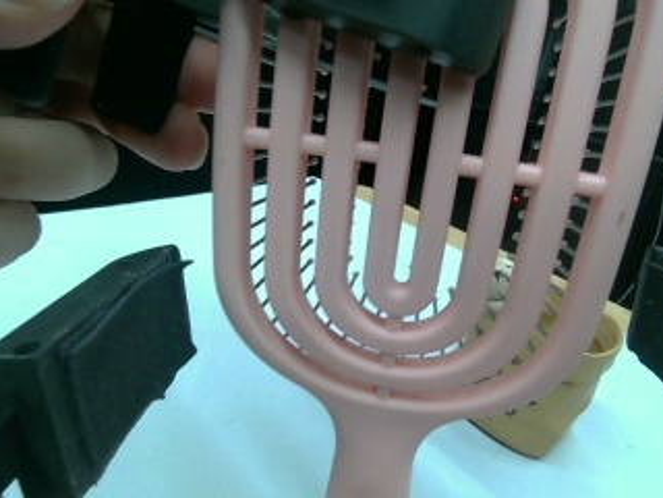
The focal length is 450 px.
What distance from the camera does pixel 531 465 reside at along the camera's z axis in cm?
24.0

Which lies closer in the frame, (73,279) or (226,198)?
(226,198)

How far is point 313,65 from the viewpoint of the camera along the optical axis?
0.069 m

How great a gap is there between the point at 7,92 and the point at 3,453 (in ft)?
0.179

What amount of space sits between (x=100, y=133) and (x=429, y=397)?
3.98 inches

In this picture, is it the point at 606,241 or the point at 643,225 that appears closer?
the point at 606,241

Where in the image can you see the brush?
(398,258)

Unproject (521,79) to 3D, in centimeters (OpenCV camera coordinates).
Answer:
(2.7, -2.4, 6.2)

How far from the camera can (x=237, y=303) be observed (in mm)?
81

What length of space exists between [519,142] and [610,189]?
1.5 cm

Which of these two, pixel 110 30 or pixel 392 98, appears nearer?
pixel 392 98

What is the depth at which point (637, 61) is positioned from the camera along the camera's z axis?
0.196 ft

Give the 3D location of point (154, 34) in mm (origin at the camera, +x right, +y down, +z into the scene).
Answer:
(-38, -46, 100)

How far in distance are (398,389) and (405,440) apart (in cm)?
1.4

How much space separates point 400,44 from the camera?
0.194 ft

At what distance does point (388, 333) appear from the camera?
0.076m

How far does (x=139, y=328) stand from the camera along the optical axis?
0.088 m

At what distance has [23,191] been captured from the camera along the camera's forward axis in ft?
0.316
